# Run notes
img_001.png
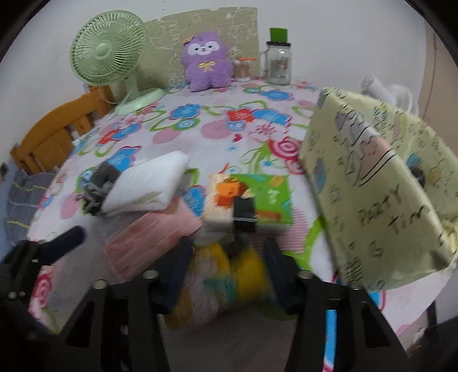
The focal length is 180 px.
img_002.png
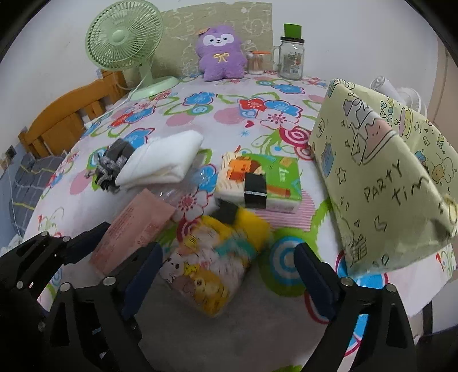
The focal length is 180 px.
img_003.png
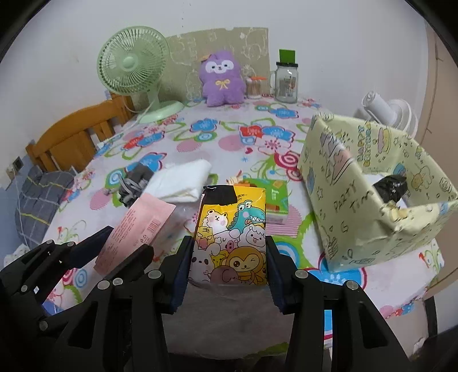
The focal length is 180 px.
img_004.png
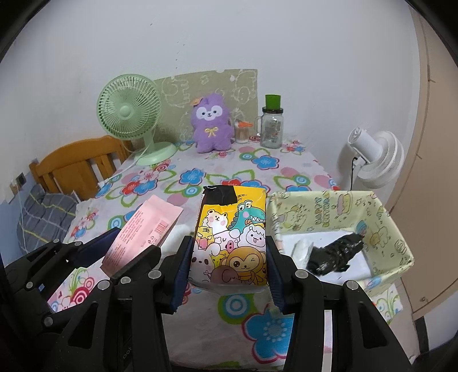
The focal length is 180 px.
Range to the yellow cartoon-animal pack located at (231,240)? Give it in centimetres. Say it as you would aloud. Eleven centimetres
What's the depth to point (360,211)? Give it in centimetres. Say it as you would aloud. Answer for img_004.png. Twenty-five centimetres
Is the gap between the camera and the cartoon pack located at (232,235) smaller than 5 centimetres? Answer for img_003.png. No
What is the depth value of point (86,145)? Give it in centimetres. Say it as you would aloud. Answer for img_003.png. Sixty-six centimetres
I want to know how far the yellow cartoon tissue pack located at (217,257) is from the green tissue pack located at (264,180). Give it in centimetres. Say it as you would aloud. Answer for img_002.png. Seven centimetres
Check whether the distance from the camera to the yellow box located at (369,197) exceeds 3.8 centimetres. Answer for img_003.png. Yes
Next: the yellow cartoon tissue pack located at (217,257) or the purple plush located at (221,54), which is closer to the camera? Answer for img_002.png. The yellow cartoon tissue pack
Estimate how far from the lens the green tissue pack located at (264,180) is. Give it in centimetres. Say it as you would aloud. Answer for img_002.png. Fourteen centimetres
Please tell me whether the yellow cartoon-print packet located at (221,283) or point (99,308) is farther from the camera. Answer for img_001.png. The yellow cartoon-print packet located at (221,283)
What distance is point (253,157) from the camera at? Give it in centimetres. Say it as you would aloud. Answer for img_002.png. Sixteen centimetres
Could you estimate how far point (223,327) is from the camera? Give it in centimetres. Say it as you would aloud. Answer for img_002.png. Ten centimetres
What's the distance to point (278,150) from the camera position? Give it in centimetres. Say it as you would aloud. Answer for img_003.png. Thirty centimetres
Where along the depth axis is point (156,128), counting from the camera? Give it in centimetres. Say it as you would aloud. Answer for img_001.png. Thirty centimetres
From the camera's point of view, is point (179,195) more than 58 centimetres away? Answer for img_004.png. No
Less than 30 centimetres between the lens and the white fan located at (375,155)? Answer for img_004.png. No
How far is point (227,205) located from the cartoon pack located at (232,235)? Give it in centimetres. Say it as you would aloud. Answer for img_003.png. Two centimetres
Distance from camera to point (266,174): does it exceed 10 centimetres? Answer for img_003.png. Yes
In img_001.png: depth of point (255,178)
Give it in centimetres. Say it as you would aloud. Fifteen centimetres
